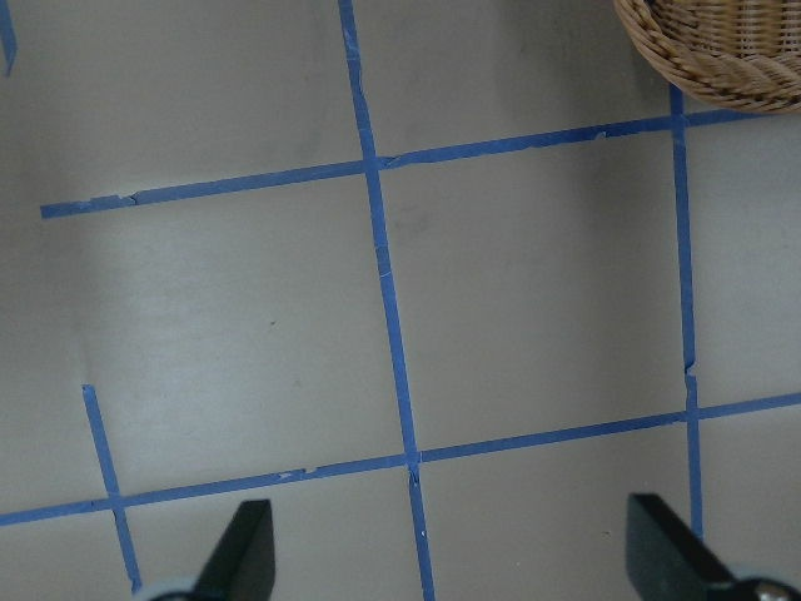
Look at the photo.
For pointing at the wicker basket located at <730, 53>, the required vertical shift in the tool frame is up.
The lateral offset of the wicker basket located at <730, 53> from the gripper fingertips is 22.5 centimeters to the right.
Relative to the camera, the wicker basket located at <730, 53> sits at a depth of 42.1 centimeters.
